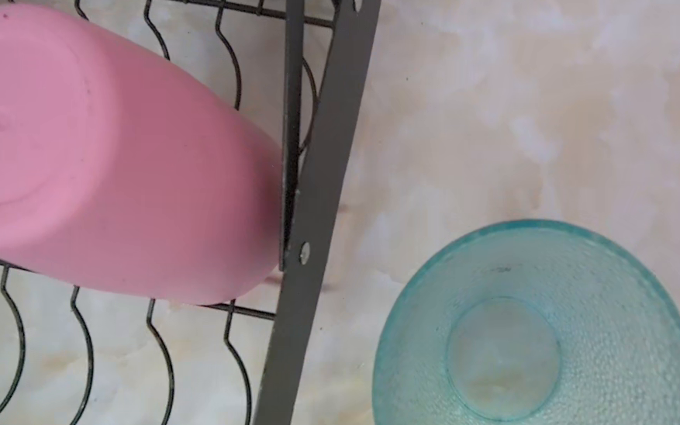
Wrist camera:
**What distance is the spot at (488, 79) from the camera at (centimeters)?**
24.9 cm.

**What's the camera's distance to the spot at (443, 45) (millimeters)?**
257 mm.

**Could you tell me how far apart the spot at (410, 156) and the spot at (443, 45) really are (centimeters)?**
5.4 cm.

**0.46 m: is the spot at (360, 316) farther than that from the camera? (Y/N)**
N.

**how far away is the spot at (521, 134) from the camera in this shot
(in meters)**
0.240 m.

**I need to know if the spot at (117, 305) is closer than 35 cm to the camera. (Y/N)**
Y.

